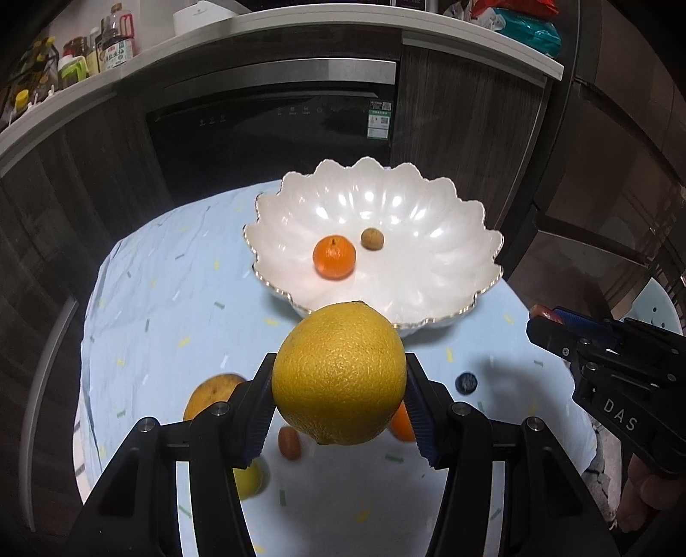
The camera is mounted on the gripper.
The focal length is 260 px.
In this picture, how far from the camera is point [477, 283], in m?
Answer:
Maybe 0.240 metres.
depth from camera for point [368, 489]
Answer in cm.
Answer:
I'd estimate 16.6 centimetres.
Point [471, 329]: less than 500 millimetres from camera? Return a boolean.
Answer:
True
